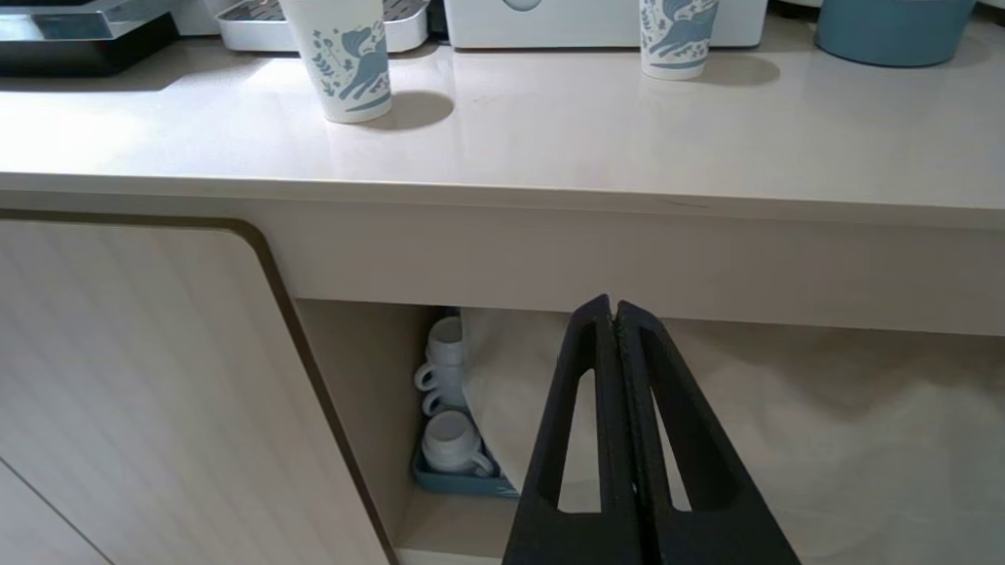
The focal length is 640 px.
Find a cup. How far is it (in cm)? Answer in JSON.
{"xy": [452, 438], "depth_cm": 77.7}
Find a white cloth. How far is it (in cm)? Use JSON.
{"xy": [919, 438], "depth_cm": 65.9}
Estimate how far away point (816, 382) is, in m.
0.67
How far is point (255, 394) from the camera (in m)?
0.56
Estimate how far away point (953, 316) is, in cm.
43.6
